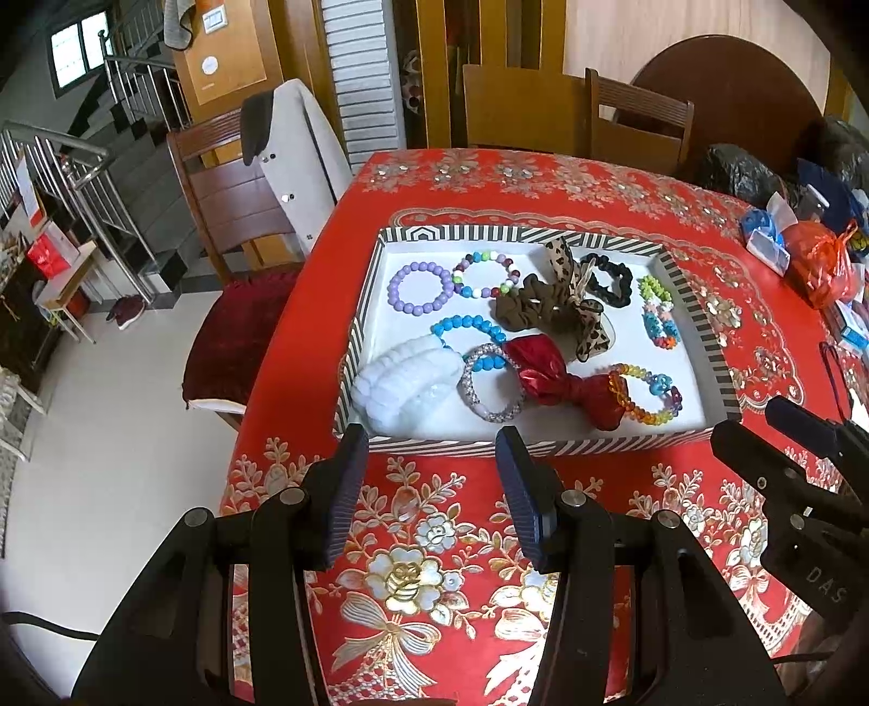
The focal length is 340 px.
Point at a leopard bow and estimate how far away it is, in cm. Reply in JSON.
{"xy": [592, 341], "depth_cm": 23.8}
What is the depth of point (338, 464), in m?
0.091
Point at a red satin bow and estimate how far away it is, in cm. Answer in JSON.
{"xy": [544, 376], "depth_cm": 23.6}
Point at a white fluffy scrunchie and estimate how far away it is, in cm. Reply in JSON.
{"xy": [396, 390], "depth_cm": 21.5}
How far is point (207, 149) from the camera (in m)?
0.600
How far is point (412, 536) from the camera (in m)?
0.202
